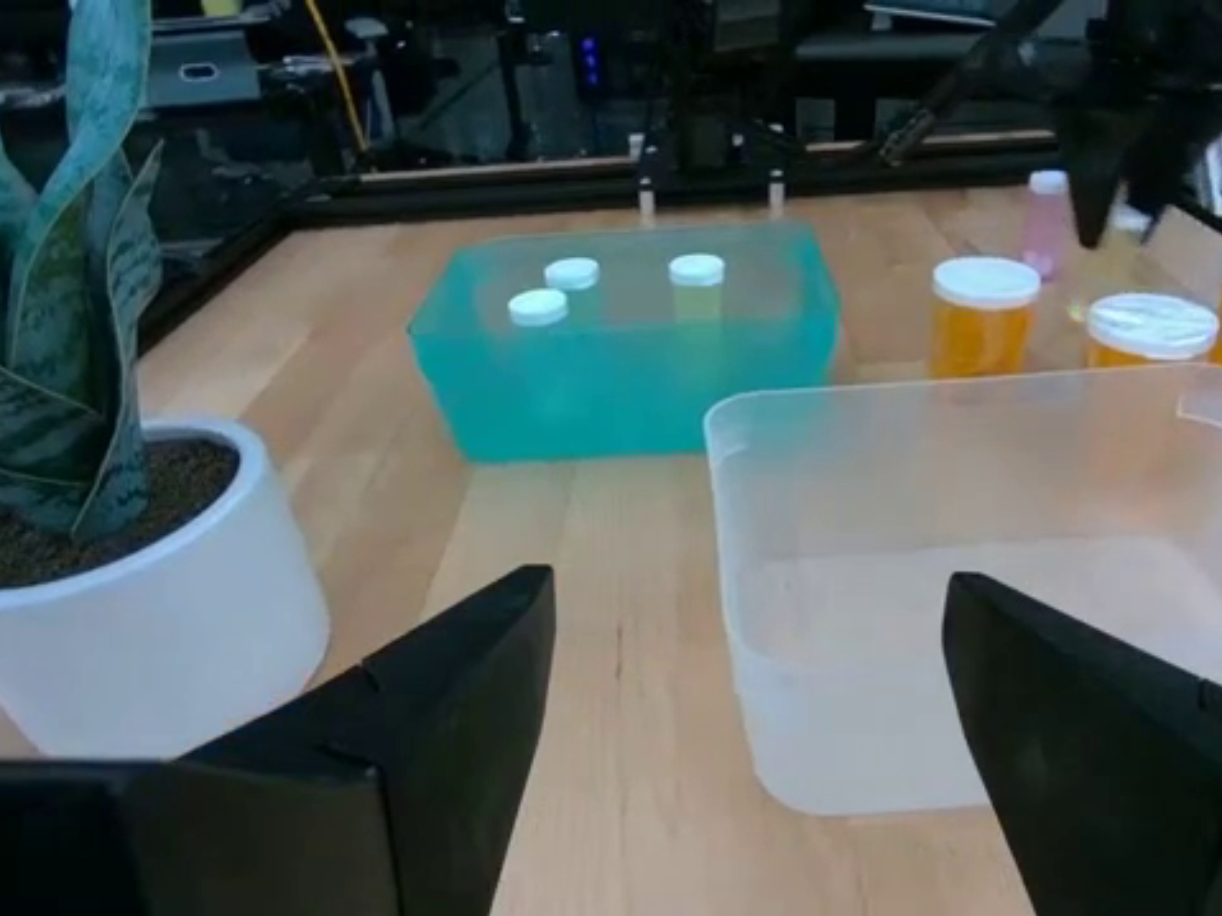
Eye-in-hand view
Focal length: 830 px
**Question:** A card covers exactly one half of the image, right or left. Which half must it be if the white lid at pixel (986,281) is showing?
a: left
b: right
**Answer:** a

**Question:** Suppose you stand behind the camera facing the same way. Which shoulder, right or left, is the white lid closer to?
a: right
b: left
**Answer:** a

